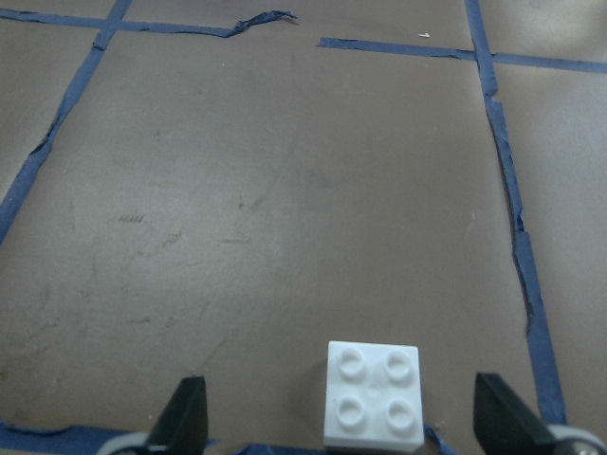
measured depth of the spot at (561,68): 28 centimetres
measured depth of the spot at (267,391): 17 centimetres
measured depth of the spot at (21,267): 19 centimetres
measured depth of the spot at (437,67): 27 centimetres
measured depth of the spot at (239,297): 19 centimetres
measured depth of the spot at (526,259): 20 centimetres
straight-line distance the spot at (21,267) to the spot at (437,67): 25 centimetres
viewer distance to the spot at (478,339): 18 centimetres
